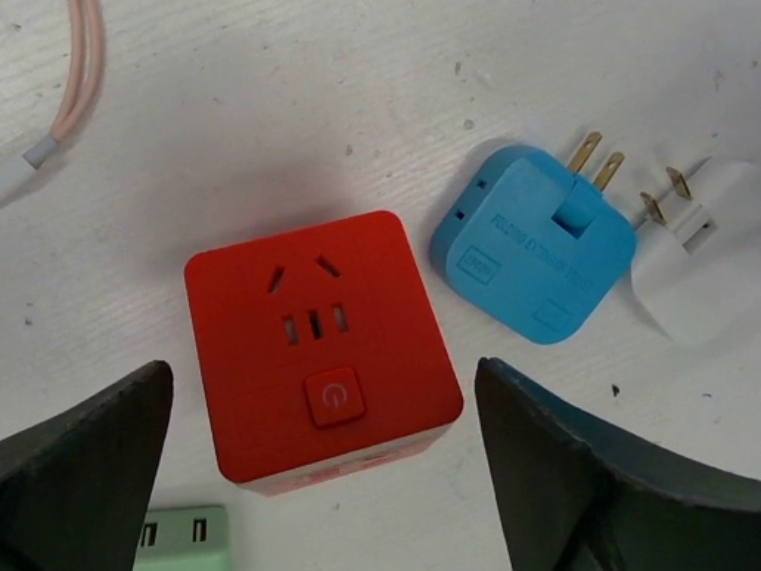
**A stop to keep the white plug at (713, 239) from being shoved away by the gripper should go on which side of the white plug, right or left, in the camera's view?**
right

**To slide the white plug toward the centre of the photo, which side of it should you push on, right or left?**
right

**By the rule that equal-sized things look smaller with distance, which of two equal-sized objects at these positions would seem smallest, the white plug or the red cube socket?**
the white plug

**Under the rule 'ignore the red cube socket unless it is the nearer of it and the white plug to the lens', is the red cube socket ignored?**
no

